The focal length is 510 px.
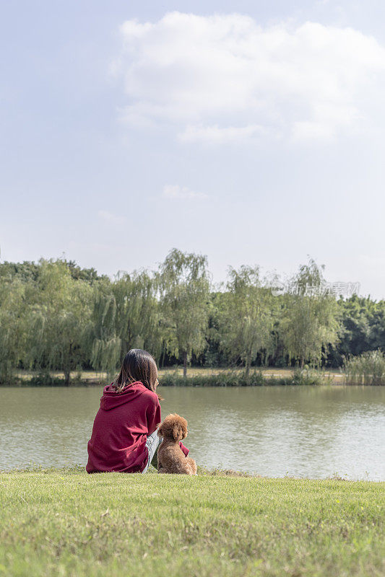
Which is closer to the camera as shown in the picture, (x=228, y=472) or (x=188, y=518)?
(x=188, y=518)

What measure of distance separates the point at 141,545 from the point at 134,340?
24169 mm

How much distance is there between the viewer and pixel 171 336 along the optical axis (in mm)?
27703

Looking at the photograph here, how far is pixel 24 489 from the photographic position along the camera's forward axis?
4090 millimetres

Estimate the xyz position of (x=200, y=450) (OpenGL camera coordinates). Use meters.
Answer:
(0.17, -3.46, -10.95)

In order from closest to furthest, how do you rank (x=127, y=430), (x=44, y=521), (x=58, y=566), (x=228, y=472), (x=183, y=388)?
(x=58, y=566)
(x=44, y=521)
(x=127, y=430)
(x=228, y=472)
(x=183, y=388)

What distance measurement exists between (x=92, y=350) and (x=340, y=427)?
14.1 m

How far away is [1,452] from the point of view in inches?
408

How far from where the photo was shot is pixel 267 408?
18844mm

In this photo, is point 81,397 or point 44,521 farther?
point 81,397

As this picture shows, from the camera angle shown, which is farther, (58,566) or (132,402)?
(132,402)

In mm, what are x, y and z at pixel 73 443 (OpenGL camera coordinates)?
(-2644, -3437, -11391)

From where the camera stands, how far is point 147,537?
8.56 feet

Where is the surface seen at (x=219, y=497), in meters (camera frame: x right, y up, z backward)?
(0.19, -1.51, -3.71)

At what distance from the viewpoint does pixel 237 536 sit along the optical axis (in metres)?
2.68

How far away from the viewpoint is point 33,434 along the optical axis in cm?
1261

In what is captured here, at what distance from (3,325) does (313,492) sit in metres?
24.4

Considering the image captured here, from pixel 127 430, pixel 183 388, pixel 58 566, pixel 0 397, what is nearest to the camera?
pixel 58 566

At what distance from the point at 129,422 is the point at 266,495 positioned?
5.09 feet

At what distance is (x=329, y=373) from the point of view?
3156 cm

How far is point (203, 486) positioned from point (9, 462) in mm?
6186

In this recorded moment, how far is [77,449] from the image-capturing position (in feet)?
35.0

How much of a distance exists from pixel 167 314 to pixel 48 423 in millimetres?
13947
